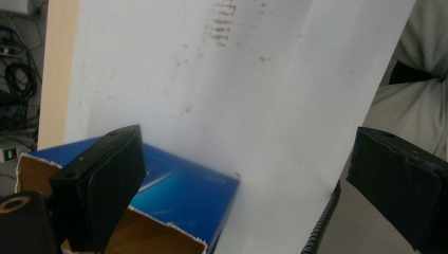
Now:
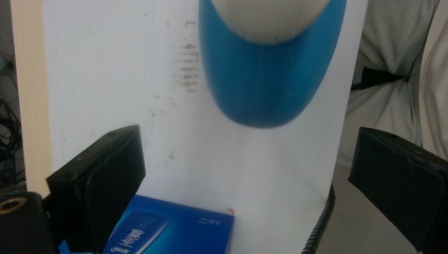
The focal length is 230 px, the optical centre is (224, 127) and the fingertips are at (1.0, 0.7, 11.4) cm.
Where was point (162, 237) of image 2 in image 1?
[166, 182]
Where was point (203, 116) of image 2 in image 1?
[228, 73]
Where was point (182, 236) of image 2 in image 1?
[186, 185]
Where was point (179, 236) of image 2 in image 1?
[183, 184]
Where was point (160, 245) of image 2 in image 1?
[164, 187]
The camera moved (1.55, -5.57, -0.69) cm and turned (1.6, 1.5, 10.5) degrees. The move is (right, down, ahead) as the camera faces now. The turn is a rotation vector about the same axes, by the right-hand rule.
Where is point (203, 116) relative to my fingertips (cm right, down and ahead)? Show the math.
In image 1: (228, 73)
Lens distortion: small
With the camera's turn undone = (228, 73) rotated by (-1.6, -1.5, -10.5) degrees = (213, 80)
Parallax in y = 80 - 116 = -36 px
Pixels from centre = 80 - 127 = -47 px
Depth = (focal length * move down - pixels from centre * move ahead) / parallax = (230 * (-5.57) - (-47) * (-0.69)) / (-36) = (-1281.1 - 32.43) / (-36) = -1313.53 / (-36) = 36.5 cm
Right of the camera = (x - centre x) * depth / focal length = (203 - 224) * 36.5 / 230 = -3.3 cm
Down from the camera = (y - centre y) * depth / focal length = (116 - 127) * 36.5 / 230 = -1.7 cm
Offset = (right, down, depth) - fingertips = (-3.3, -1.7, 36.5) - (1.0, 0.7, 11.4) = (-4.3, -2.4, 25.1) cm
If I closed now, would that point be between the fingertips? no
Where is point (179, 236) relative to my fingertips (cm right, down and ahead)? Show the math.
In image 1: (183, 184)
Lens distortion: small
With the camera's turn undone = (183, 184) rotated by (-1.6, -1.5, -10.5) degrees = (188, 198)
Parallax in y = 198 - 236 = -38 px
Pixels from centre = 198 - 127 = 71 px
Depth = (focal length * move down - pixels from centre * move ahead) / parallax = (230 * (-5.57) - 71 * (-0.69)) / (-38) = (-1281.1 - (-48.99)) / (-38) = -1232.11 / (-38) = 32.4 cm
Right of the camera: about -6.4 cm
Down from the camera: about 15.5 cm
Offset = (right, down, depth) - fingertips = (-6.4, 15.5, 32.4) - (1.0, 0.7, 11.4) = (-7.4, 14.8, 21.0) cm
If I closed now, would that point be between the fingertips? no
